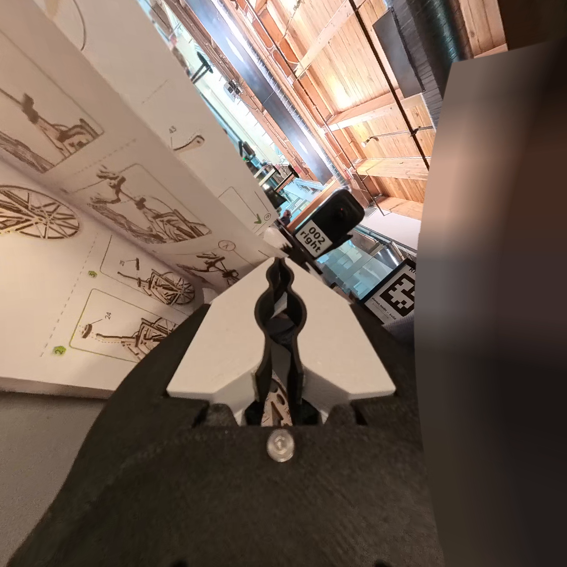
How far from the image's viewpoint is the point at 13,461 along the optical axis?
0.263ft

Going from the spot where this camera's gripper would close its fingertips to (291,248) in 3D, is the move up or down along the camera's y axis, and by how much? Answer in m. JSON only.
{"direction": "up", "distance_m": 0.020}

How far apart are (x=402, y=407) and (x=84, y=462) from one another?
0.074 metres

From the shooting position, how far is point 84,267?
5.89 inches

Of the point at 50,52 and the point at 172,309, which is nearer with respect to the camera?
the point at 50,52

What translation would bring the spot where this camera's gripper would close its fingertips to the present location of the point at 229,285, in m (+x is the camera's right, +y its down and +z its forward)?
(-0.041, 0.016, 0.029)

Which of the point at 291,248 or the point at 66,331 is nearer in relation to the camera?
the point at 66,331

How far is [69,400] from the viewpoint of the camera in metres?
0.105

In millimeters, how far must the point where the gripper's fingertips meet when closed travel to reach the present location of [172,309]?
98

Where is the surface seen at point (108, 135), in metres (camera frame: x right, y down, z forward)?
(-0.073, -0.062, 0.099)

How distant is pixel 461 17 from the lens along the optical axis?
1771 mm

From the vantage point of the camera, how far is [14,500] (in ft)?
0.246

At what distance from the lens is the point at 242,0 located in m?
4.398

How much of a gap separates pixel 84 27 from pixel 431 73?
2.904m

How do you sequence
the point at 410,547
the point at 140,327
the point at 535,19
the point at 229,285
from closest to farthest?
the point at 410,547
the point at 140,327
the point at 229,285
the point at 535,19

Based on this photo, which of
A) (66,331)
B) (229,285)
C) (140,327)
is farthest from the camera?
(229,285)

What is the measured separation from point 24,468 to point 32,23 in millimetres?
140

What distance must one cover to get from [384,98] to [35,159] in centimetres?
506.0

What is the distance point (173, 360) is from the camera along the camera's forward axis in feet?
0.239

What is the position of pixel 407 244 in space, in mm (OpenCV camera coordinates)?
(2586, -823, 4966)

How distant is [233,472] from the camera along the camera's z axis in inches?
1.82

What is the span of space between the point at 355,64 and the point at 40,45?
540.5 cm

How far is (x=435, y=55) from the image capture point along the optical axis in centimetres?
189.9

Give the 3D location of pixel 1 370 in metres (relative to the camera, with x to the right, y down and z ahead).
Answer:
(-0.111, 0.034, 0.094)

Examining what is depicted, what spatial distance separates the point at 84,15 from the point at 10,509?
18.1 cm

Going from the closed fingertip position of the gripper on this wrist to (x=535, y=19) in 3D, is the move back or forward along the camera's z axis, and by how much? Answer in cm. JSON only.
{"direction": "forward", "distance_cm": 145.6}
